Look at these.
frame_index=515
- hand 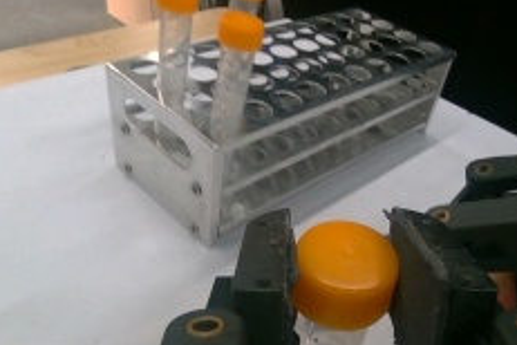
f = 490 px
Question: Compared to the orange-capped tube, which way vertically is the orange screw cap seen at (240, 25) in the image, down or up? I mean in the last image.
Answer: Up.

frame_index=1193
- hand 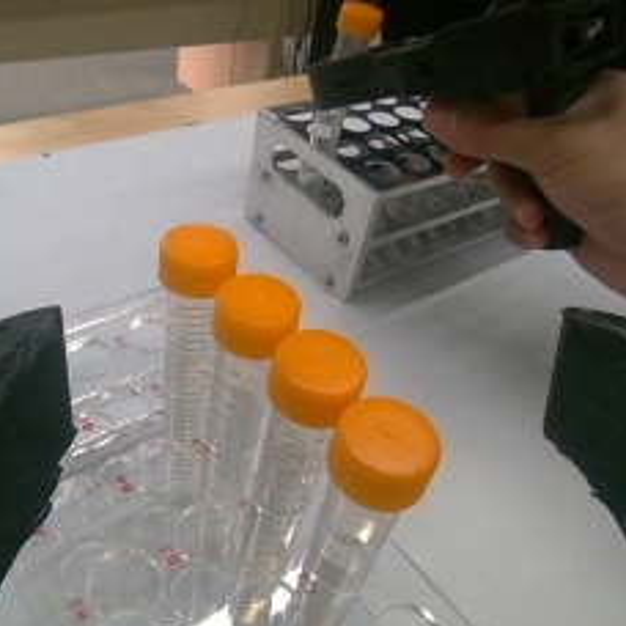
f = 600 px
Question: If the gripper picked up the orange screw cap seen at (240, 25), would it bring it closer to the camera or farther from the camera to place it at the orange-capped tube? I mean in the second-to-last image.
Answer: Closer.

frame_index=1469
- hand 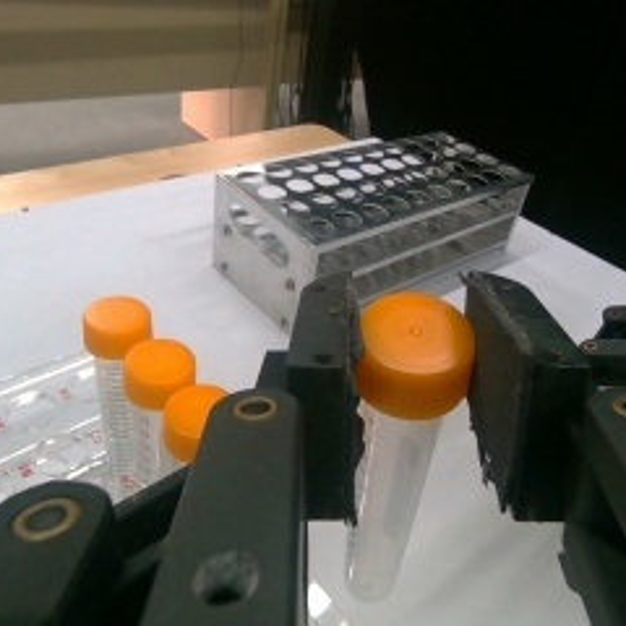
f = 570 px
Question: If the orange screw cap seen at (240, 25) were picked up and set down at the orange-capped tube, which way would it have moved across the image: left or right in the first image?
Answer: Right.

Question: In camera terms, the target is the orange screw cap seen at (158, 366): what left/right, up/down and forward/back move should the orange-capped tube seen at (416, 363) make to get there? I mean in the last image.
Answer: Left 2.7 inches, then down 0.3 inches, then forward 2.8 inches.

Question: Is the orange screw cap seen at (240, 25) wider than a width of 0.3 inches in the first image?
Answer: Yep.

